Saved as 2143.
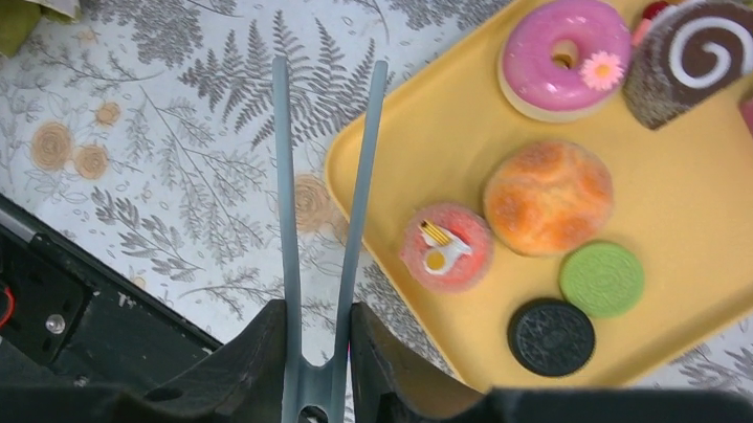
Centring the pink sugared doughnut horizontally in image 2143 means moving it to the left.
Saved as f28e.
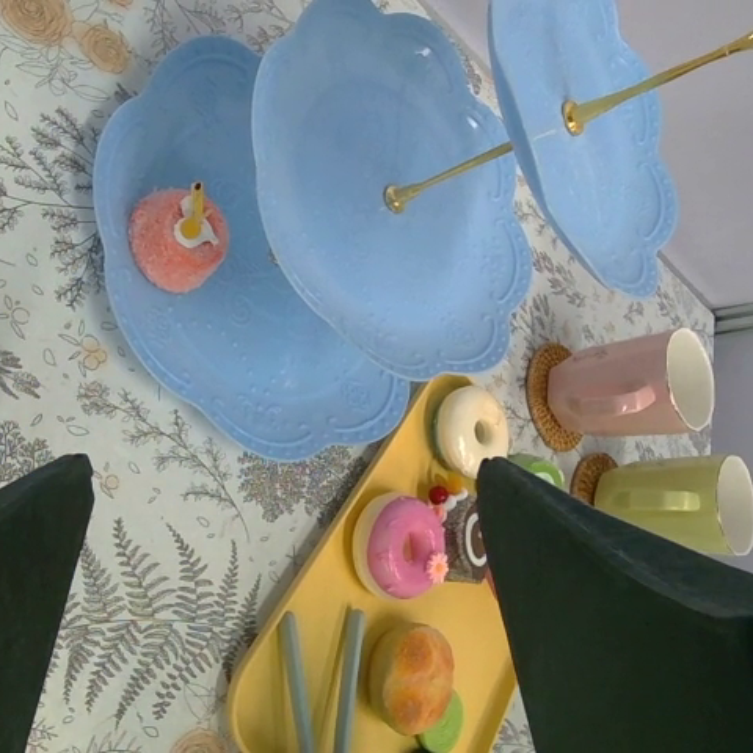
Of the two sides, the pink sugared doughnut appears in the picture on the left.
